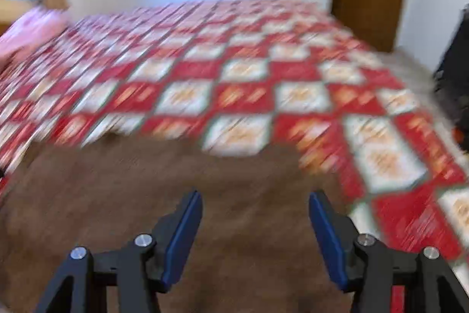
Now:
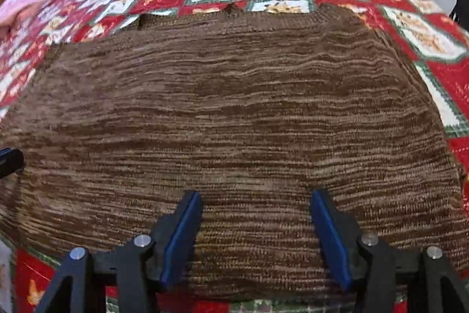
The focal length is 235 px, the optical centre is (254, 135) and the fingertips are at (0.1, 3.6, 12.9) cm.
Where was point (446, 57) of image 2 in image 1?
[399, 184]
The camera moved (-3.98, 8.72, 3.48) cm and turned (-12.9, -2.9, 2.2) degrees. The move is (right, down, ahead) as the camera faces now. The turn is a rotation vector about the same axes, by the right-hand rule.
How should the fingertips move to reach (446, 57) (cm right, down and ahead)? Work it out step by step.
In image 1: (399, 184)
Lens distortion: too large to triangulate
Estimated depth ≈ 18.9 cm
Right of the camera ≈ 21.8 cm
Down from the camera ≈ -8.9 cm
From the fingertips = (right, down, depth) − fingertips = (21.8, -8.9, 18.9) − (0.1, 3.6, 12.9) = (21.7, -12.5, 6.0) cm
Between the fingers? no
